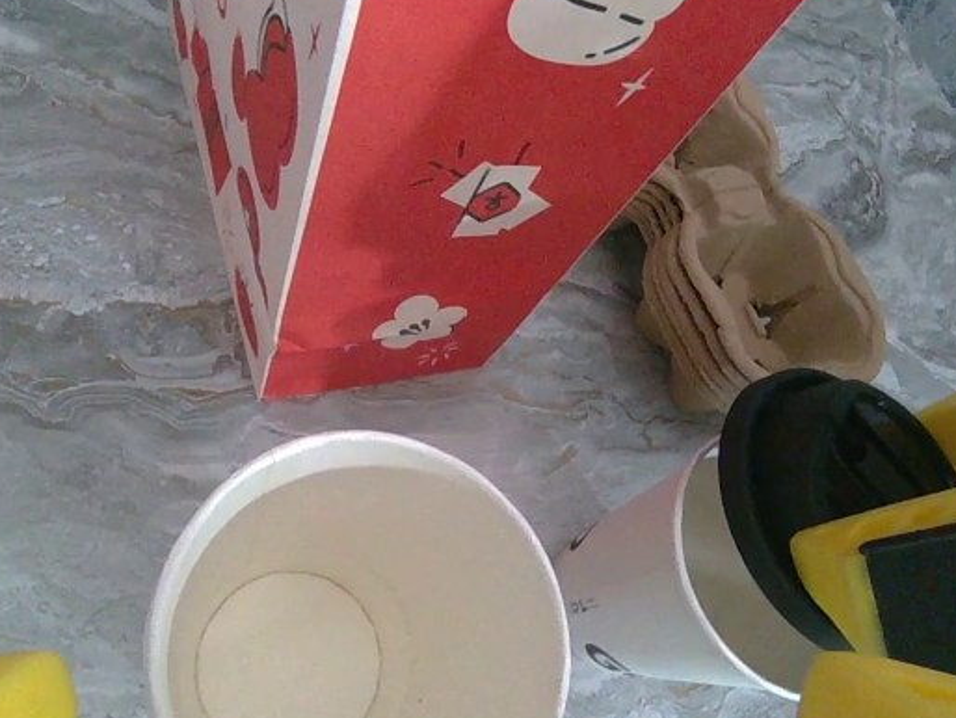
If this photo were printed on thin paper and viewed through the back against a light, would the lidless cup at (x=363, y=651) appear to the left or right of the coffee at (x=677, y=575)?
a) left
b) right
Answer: b
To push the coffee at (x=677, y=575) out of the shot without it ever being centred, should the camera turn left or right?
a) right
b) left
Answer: b
